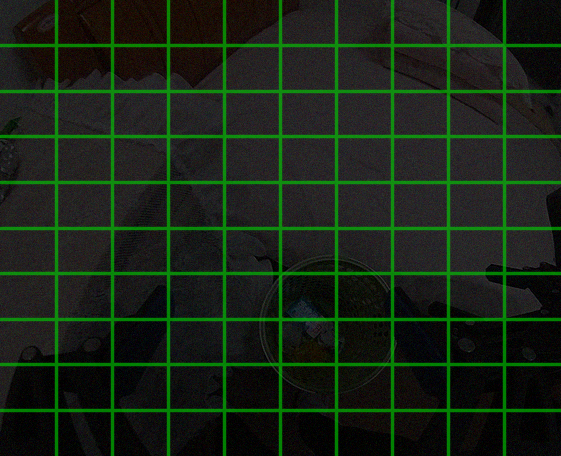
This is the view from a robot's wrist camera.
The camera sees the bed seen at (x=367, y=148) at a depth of 65.7 cm.
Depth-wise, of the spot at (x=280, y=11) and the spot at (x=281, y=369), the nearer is the spot at (x=281, y=369).
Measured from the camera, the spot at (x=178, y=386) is 44.3 cm away.
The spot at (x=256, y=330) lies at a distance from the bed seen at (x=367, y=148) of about 54.2 cm.
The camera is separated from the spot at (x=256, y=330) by 54.2 cm.
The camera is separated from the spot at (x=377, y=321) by 50.5 cm.
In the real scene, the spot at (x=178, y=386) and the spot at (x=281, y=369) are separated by 23.8 cm, point to point.
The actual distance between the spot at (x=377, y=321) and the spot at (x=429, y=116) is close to 72.2 cm.
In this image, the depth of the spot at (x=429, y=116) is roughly 75.4 cm.
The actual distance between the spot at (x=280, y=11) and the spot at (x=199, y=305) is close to 141.5 cm.
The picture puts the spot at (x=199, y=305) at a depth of 34.8 cm.
